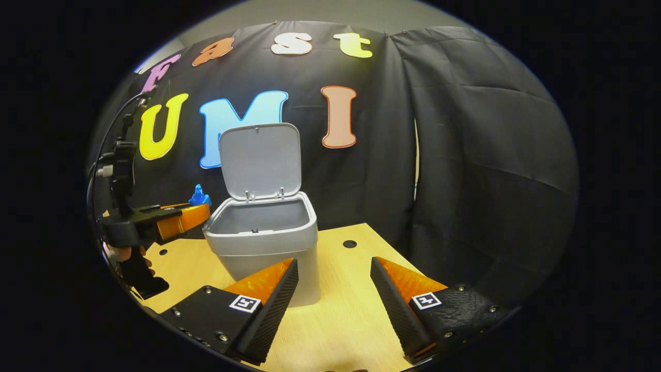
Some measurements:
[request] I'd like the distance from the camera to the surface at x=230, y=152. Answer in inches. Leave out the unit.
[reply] 12.4
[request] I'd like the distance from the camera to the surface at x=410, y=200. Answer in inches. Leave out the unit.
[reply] 26.9
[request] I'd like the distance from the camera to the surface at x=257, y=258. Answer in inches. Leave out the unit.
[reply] 9.0
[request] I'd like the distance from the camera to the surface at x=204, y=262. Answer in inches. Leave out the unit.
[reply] 16.2
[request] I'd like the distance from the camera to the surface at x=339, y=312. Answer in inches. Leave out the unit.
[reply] 11.6
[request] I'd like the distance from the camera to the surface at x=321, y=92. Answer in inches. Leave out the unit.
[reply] 20.7
